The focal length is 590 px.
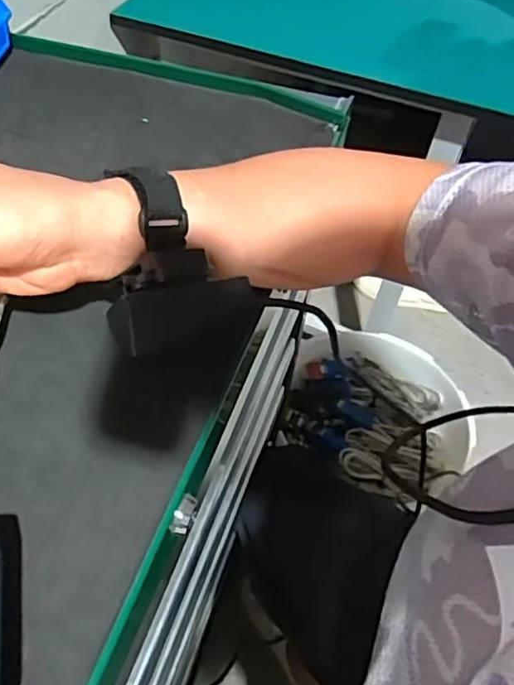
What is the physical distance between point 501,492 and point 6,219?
0.259m

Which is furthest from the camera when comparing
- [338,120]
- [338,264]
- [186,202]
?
[338,120]

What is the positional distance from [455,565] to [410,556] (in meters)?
0.028

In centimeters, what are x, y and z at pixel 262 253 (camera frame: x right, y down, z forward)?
(-0.1, -5.3, 33.2)

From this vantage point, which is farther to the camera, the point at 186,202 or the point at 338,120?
the point at 338,120

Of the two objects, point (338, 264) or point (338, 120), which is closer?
point (338, 264)

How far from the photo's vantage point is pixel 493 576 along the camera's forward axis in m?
0.288

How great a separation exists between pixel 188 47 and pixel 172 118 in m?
0.461

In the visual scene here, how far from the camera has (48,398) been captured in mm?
322

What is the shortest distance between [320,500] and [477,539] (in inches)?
16.27

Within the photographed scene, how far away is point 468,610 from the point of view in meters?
0.293

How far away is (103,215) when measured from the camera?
10.70 inches

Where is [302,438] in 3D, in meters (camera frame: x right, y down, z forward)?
(0.056, 0.139, 0.995)

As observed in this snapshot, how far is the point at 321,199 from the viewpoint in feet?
1.125

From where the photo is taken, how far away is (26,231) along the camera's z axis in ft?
0.819

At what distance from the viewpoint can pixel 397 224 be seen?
1.216 feet

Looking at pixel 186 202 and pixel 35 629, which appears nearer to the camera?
pixel 35 629

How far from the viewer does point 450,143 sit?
2.689ft

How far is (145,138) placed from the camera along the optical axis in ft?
1.504

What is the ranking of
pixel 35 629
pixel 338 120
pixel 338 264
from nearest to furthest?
pixel 35 629 → pixel 338 264 → pixel 338 120

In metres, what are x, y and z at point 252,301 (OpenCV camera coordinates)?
(-0.006, -0.026, 0.315)

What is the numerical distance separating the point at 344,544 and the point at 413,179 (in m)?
0.454

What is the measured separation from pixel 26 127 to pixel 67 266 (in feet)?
0.840
